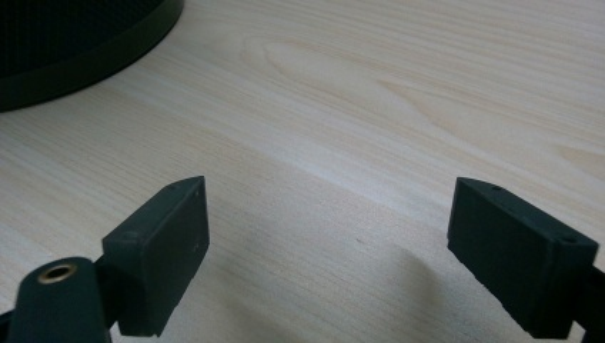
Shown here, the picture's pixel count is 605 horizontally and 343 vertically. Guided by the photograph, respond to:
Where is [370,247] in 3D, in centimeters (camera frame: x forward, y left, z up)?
(11.3, -2.5, -2.8)

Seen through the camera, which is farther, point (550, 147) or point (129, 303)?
point (550, 147)

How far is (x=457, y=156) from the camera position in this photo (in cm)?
13.8

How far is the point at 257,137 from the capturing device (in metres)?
0.142

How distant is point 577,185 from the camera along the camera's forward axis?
0.430 feet

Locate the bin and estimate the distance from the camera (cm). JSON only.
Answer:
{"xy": [77, 43], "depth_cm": 14.4}

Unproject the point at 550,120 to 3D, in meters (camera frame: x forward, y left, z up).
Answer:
(0.152, -0.123, 0.025)

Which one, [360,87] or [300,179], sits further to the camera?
[360,87]

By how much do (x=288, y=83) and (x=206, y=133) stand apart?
51 mm

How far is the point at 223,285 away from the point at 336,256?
0.040m

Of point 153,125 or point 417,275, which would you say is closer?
point 417,275

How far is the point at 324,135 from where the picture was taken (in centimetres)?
14.4

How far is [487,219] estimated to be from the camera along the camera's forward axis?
77 mm

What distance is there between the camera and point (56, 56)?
0.459 feet

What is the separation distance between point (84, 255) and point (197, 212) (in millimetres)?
59

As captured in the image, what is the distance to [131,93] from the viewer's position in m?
0.157

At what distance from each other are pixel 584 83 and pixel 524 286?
0.164 m

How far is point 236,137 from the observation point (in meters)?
0.142
